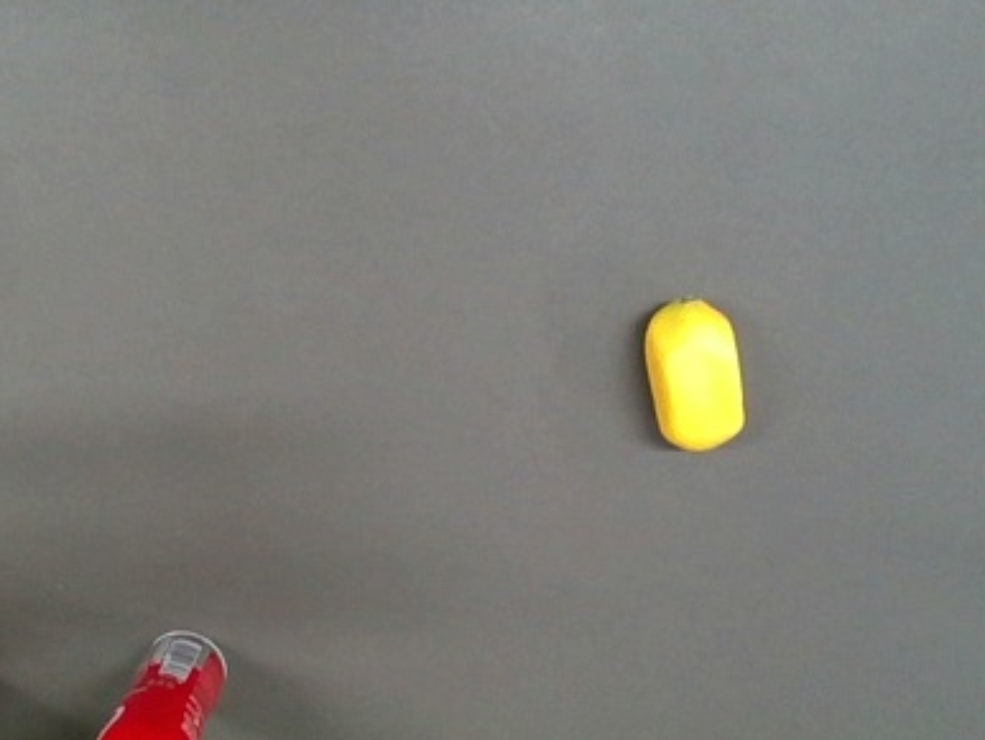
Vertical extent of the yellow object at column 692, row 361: 5 cm
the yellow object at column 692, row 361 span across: 4 cm
